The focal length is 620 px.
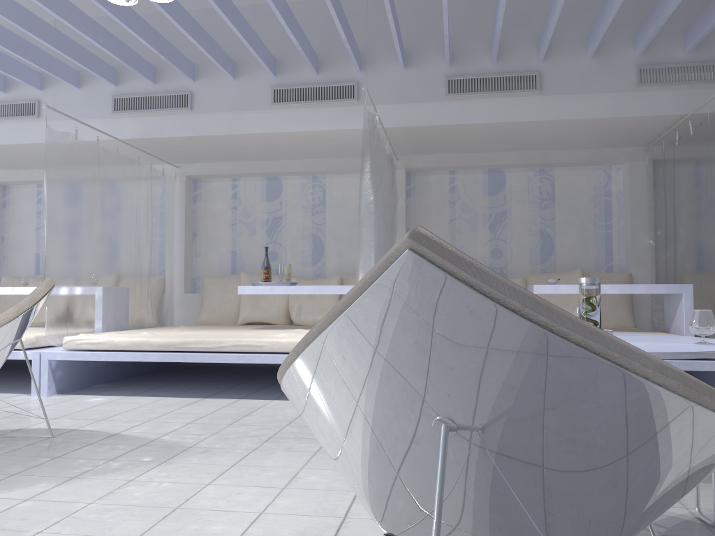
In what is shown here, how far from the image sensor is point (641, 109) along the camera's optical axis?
4.58 metres

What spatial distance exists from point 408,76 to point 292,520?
12.6 ft

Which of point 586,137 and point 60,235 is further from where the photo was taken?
point 586,137

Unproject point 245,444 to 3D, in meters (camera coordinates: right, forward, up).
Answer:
(-0.50, 2.78, -0.79)

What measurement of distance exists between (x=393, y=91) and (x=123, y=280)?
2.71 m

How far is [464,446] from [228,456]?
184 centimetres

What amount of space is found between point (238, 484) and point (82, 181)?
330 centimetres

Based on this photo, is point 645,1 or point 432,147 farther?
point 432,147

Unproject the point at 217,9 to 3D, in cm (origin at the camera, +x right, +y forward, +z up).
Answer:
(-87, 386, 161)

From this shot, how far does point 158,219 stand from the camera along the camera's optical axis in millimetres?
5770

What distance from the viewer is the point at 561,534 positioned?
3.20 ft

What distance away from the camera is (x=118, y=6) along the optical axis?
399 cm

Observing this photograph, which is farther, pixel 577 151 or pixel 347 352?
pixel 577 151

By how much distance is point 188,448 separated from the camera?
2711 millimetres

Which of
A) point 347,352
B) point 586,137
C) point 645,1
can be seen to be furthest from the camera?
point 586,137

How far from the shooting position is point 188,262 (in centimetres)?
626

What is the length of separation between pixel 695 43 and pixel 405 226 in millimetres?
2698

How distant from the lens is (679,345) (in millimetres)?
1626

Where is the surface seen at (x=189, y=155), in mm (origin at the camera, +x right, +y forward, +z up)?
(-1589, 5860, 1061)

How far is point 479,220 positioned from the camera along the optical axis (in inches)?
233

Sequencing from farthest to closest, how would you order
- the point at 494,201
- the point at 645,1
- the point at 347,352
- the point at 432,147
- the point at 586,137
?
1. the point at 494,201
2. the point at 432,147
3. the point at 586,137
4. the point at 645,1
5. the point at 347,352

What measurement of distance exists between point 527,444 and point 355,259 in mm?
5203

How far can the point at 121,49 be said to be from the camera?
4691 millimetres
